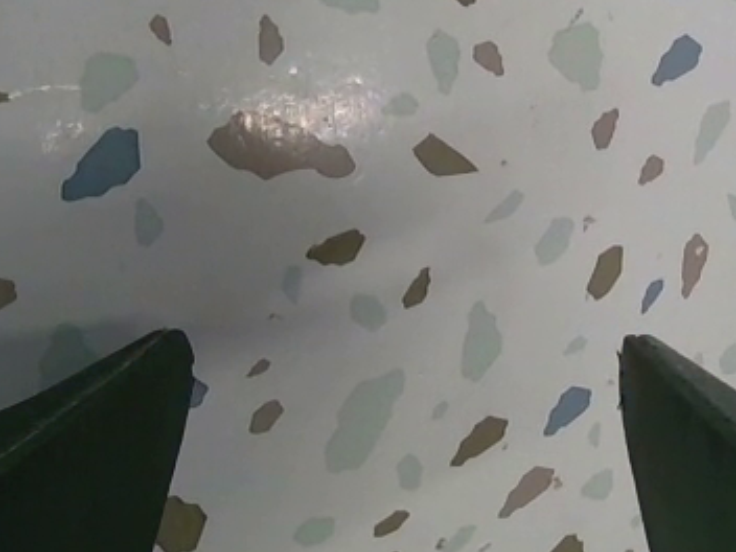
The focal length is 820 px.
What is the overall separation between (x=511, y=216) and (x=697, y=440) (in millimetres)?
103

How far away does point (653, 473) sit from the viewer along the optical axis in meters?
0.123

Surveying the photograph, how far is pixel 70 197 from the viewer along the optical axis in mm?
143

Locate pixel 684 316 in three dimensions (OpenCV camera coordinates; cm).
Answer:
(10.0, 1.3, 25.0)

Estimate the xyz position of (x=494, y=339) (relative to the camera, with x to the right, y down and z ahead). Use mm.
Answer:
(33, 16, 209)

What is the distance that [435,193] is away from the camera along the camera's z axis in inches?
7.19

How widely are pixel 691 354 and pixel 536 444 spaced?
6.7 centimetres

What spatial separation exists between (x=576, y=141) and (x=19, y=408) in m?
0.141

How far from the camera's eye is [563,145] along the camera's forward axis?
7.78 inches

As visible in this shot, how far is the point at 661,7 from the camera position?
198 millimetres

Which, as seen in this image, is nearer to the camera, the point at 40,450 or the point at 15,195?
the point at 40,450

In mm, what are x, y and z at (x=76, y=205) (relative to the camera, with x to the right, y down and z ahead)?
(-50, -12, 145)

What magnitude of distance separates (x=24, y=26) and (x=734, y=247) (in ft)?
0.698

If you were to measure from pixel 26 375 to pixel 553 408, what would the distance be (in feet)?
0.460

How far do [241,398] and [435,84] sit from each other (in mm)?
78

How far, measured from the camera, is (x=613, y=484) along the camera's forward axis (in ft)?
0.858

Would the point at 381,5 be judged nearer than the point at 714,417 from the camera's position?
No

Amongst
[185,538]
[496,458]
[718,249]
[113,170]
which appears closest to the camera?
[113,170]

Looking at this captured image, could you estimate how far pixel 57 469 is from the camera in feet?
0.330

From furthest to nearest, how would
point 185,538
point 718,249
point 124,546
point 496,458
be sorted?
point 718,249, point 496,458, point 185,538, point 124,546

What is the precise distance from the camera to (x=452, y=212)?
0.614ft

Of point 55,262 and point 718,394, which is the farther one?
point 55,262

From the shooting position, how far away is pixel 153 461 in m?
0.132
